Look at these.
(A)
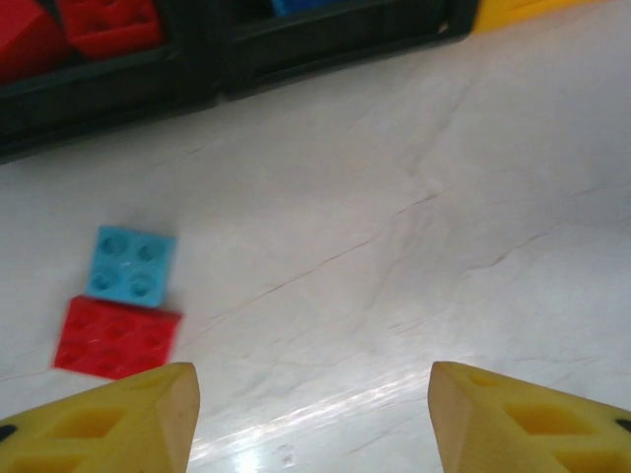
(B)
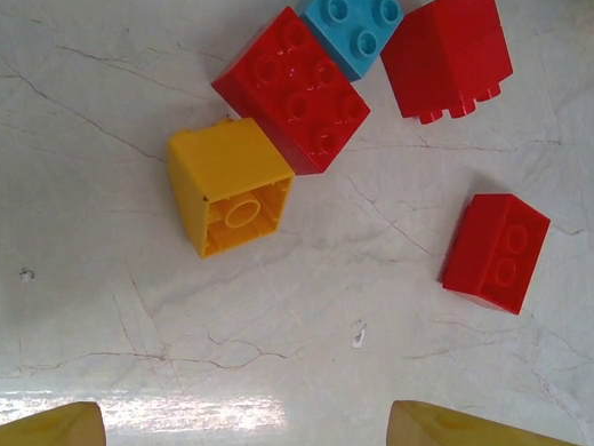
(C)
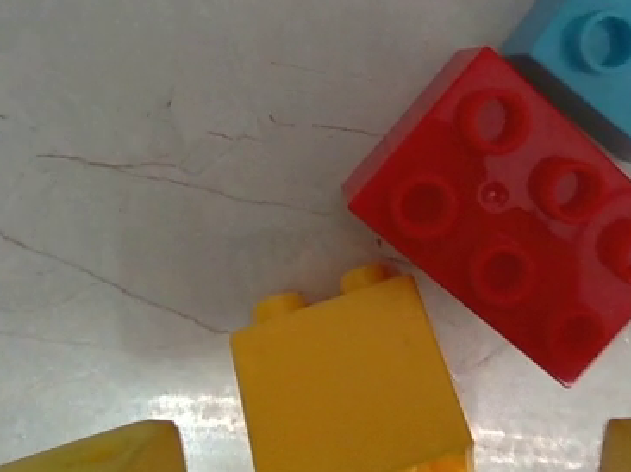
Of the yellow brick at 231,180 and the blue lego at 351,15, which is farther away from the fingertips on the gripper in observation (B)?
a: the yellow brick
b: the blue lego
b
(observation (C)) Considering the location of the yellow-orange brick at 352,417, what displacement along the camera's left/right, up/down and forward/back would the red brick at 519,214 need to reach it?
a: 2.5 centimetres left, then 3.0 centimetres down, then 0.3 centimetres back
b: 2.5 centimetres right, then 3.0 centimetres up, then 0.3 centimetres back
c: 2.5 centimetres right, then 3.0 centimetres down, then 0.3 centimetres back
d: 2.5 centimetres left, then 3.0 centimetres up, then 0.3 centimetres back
a
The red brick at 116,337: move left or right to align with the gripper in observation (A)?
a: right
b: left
a
